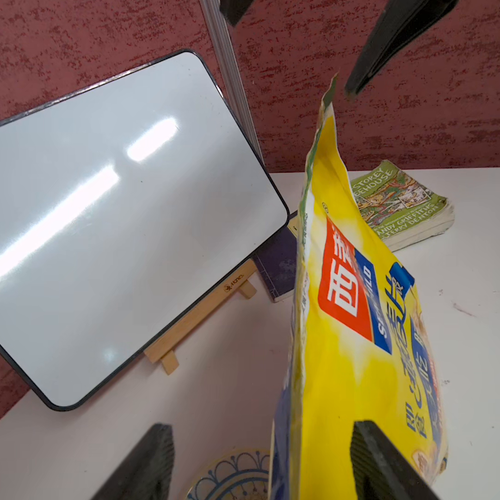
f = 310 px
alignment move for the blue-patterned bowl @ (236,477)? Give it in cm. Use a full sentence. The horizontal and vertical correction to target the blue-patterned bowl is 2.4 cm to the left and 19.9 cm down.
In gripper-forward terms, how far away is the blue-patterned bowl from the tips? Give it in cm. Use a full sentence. The forward offset of the blue-patterned bowl from the gripper's fingertips along the tool axis is 10.4 cm.
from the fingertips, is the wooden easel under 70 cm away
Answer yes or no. Yes
